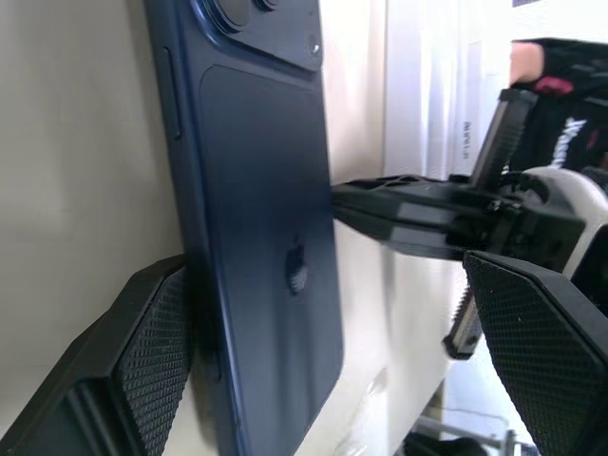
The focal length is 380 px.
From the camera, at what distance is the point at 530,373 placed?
0.073m

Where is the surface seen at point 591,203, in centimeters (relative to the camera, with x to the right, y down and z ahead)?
(10.6, -1.0, 13.7)

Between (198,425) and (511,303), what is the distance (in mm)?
88

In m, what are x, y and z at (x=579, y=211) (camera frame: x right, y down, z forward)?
(0.101, -0.007, 0.136)

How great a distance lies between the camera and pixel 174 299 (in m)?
0.075

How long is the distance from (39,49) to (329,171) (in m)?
0.086

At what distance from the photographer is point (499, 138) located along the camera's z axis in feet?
0.524

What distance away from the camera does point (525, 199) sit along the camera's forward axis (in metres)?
0.147

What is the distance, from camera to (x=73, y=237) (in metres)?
0.077

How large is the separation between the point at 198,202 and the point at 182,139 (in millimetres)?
14

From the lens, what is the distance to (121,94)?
8.1 cm

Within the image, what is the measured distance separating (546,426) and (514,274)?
2.9cm

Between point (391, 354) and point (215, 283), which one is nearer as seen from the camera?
point (215, 283)

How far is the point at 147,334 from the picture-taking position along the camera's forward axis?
0.064 meters

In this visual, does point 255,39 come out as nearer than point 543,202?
Yes

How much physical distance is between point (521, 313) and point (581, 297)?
0.011 meters

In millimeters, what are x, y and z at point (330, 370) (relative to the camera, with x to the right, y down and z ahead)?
(9, 52, 138)

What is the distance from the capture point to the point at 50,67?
7.1 cm

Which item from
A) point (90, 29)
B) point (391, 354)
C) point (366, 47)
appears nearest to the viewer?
point (90, 29)

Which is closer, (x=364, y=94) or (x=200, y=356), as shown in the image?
(x=200, y=356)

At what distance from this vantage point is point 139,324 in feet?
0.205

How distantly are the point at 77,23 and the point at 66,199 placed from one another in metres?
0.035

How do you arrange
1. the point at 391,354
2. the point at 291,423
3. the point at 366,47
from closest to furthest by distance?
the point at 291,423, the point at 366,47, the point at 391,354
